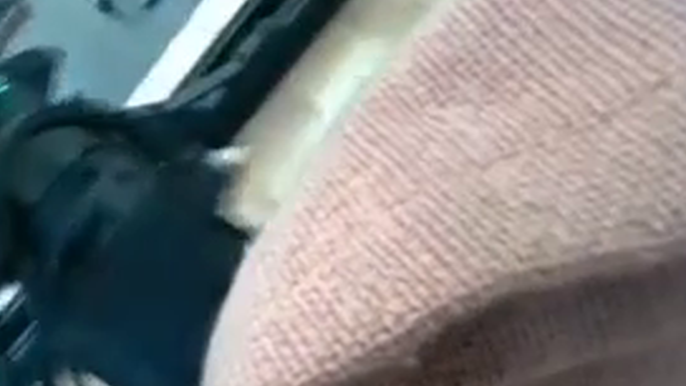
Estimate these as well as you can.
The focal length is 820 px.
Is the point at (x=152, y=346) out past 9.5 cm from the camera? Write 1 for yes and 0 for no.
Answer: 1
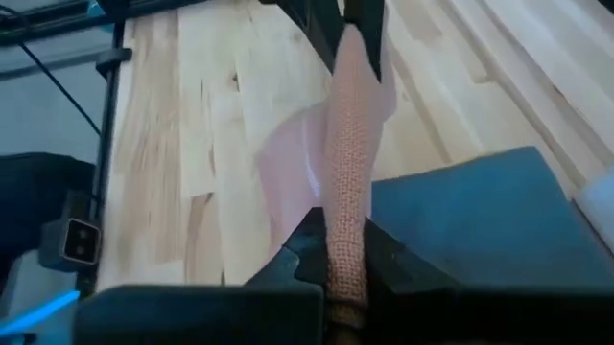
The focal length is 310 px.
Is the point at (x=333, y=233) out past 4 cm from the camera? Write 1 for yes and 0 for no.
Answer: 1
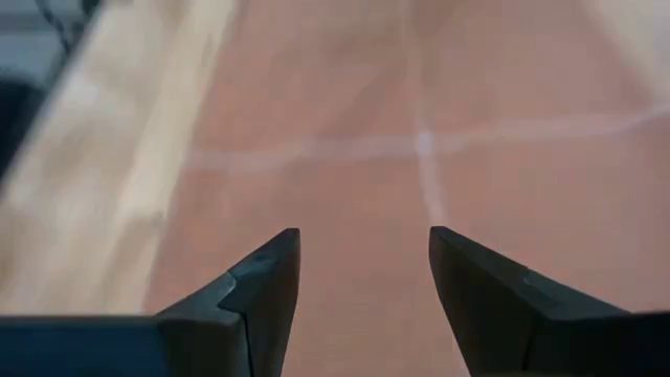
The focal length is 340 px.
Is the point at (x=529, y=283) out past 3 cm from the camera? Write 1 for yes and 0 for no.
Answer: 1
